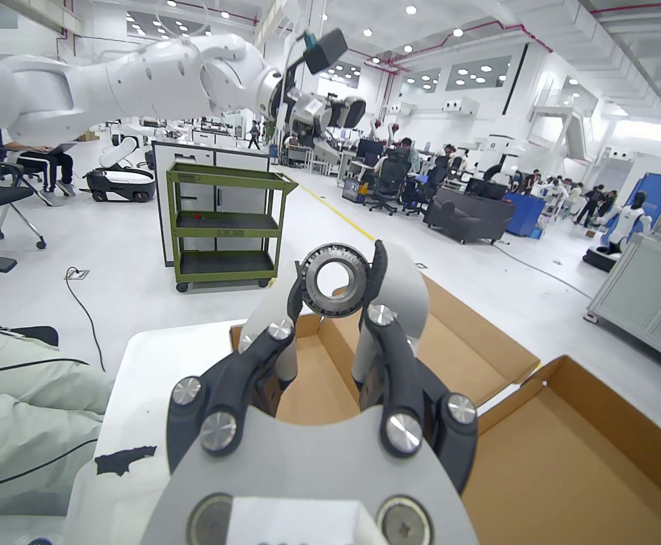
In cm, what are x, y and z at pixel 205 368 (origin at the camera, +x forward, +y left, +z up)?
(48.2, 23.6, -21.6)

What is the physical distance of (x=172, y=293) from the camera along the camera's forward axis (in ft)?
5.139

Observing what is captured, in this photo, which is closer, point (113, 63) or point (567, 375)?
point (567, 375)

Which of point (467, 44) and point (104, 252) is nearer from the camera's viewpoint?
point (104, 252)

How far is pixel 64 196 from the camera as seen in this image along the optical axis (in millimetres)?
2679

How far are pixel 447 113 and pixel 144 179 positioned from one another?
5.914 m

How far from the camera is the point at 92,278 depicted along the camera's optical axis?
1.550 m

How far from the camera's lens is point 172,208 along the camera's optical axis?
1336 millimetres

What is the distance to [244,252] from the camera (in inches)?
74.16

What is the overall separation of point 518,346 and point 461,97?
6461 mm

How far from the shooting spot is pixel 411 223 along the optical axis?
11.573 feet

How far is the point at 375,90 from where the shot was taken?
5.900 meters

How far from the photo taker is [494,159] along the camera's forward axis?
267.3 cm

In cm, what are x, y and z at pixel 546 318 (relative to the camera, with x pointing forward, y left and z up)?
(186.2, -178.8, -47.0)

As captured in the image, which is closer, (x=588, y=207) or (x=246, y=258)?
(x=246, y=258)

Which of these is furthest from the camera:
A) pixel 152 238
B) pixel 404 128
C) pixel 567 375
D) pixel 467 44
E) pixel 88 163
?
pixel 404 128

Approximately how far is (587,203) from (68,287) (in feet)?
22.590

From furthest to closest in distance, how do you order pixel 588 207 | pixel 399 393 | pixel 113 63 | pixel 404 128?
pixel 404 128 → pixel 588 207 → pixel 113 63 → pixel 399 393

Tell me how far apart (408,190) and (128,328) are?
146.58 inches

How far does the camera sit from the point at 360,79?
572.4 centimetres

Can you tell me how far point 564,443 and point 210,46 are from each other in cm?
71.8

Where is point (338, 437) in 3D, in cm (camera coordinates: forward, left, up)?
(5.6, -0.3, -4.2)

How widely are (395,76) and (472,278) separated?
5918 millimetres
